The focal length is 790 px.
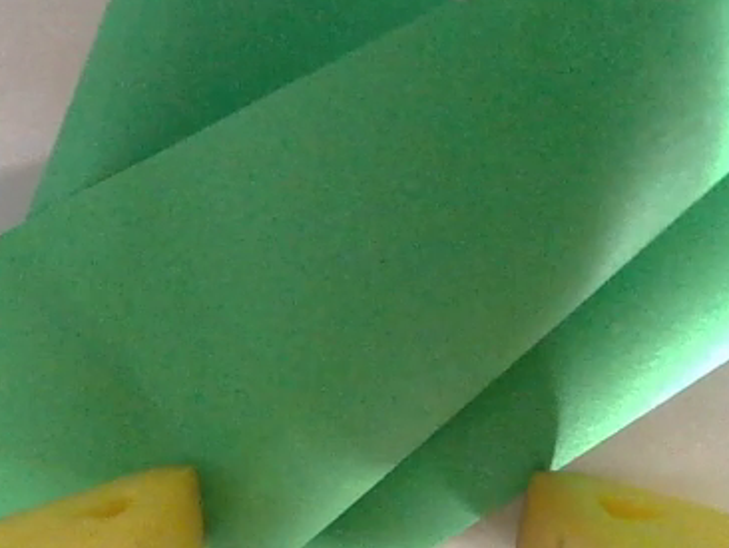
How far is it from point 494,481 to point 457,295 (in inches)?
0.97

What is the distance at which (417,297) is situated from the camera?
0.257ft

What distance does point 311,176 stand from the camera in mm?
78

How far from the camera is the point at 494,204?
7.4cm

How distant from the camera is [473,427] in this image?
87 mm

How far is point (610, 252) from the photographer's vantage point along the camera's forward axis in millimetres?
74

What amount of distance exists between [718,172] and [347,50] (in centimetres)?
3.7

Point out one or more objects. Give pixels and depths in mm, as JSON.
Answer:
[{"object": "paper", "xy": [369, 301], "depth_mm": 79}]

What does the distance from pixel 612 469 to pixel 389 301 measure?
34mm

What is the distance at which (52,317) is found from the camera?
0.088 metres

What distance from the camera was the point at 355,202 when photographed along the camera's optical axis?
7.7cm

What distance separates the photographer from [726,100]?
0.069 metres

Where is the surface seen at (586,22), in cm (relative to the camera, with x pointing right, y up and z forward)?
(2.0, 2.3, 6.9)

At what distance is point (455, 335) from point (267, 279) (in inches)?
0.78

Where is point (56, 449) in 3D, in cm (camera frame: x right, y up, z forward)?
(-3.5, -2.0, 9.0)
